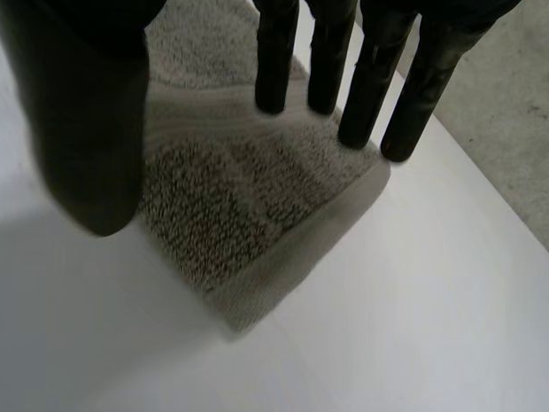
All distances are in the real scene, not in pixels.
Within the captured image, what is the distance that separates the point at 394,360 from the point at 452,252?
14.9 cm

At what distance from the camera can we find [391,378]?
0.169m

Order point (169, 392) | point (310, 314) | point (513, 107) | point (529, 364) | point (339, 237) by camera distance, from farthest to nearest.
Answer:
point (513, 107) → point (529, 364) → point (339, 237) → point (310, 314) → point (169, 392)

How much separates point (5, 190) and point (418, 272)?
0.759 ft

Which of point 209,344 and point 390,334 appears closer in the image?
point 209,344

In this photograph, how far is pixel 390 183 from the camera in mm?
290

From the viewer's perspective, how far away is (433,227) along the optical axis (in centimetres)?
29.7

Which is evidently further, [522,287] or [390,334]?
[522,287]

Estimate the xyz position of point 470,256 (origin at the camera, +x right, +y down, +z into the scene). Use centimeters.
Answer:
(17.7, 4.6, 31.5)

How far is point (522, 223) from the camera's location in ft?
1.771

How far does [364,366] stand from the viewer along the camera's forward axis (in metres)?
0.161

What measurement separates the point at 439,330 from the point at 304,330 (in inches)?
4.40

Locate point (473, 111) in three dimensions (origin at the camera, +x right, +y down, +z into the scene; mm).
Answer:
(314, -150, 549)

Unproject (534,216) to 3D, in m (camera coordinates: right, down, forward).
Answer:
(0.406, 0.017, 0.546)

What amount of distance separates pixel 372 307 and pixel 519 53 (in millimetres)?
508

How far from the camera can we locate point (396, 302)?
0.204 m

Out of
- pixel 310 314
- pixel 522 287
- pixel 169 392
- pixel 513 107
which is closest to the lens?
pixel 169 392

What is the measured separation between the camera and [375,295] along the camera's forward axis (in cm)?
19.6

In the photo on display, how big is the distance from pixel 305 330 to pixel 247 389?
0.127ft

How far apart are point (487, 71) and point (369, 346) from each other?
52.3 cm

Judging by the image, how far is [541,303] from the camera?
0.376 m

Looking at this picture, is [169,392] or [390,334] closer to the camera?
[169,392]

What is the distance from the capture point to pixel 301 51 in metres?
0.369
